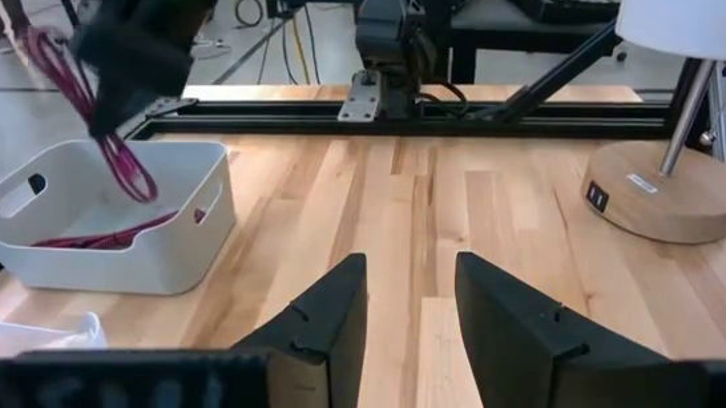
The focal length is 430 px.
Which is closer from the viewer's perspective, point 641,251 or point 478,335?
point 478,335

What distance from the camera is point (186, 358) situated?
35 mm

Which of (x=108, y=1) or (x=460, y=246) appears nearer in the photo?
(x=108, y=1)

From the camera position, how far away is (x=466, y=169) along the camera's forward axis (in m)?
0.51

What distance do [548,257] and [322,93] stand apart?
441 millimetres

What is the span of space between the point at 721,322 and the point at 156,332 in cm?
43.9

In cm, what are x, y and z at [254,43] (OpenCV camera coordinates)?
(-92.2, -137.2, 364.6)

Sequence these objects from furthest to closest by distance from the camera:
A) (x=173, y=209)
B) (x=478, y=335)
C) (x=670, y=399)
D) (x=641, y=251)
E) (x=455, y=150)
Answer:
(x=455, y=150)
(x=173, y=209)
(x=641, y=251)
(x=478, y=335)
(x=670, y=399)

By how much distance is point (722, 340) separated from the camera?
0.31 metres

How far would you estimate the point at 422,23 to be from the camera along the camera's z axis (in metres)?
0.52

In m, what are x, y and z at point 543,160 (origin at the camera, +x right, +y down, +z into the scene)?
(0.219, -0.053, 0.515)

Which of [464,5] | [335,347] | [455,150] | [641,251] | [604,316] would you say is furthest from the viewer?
[464,5]

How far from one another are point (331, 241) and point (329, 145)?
189mm

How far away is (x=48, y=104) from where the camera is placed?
9.490ft

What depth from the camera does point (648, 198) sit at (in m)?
0.40

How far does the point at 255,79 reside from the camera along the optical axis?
3.00 metres

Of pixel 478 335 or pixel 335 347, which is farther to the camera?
pixel 478 335

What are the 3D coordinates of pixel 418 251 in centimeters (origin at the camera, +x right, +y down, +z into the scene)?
(5.2, 4.5, 40.4)

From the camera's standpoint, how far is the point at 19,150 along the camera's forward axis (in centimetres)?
241.2

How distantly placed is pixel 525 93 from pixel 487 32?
32.3cm

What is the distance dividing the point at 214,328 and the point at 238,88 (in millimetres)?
488

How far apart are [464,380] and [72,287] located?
34.2cm

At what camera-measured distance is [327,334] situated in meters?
0.07
